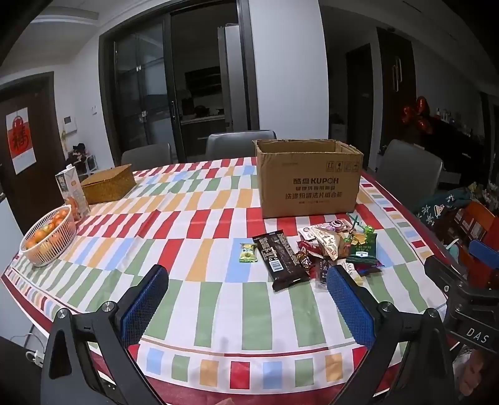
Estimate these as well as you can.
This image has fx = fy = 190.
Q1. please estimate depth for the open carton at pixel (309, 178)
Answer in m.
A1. It's 0.375m away.

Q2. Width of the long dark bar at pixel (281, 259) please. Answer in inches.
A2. My estimate is 2.1in.

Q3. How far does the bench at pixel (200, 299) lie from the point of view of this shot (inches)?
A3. That's 10.4in.

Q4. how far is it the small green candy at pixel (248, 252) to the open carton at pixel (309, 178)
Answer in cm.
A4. Close to 19.4cm.

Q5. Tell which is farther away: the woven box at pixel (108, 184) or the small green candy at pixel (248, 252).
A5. I think the woven box.

